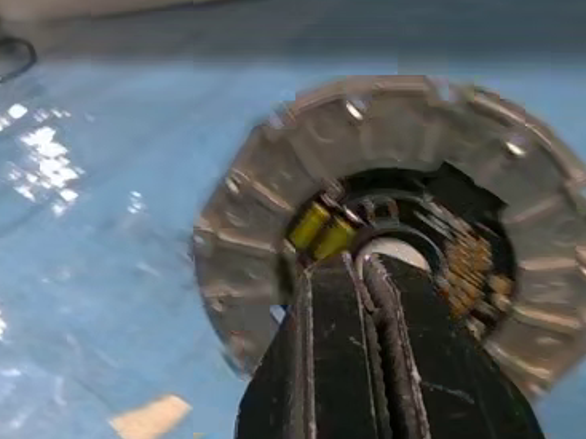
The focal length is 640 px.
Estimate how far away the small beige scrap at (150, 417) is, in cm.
23.8
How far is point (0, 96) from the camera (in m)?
0.78
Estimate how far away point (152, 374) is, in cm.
27.5
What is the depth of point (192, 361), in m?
0.27
